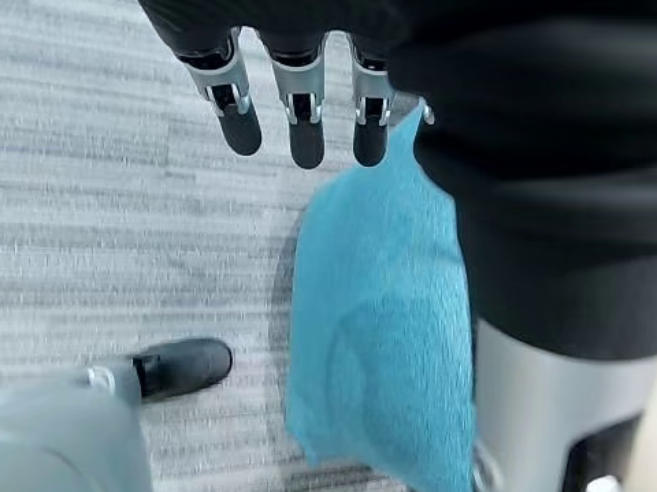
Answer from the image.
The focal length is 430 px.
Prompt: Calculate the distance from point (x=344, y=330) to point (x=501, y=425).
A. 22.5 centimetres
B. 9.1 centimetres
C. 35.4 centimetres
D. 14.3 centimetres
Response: C

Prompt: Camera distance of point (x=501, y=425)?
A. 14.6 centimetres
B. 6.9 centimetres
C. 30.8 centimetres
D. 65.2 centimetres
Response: B

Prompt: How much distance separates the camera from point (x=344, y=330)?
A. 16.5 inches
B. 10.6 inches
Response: A

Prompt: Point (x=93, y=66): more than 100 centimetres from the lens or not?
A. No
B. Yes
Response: A

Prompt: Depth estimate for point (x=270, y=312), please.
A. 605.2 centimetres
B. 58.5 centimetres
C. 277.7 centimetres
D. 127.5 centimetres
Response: B

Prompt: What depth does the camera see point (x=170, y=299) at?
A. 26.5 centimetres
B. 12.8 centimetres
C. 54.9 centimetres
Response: C

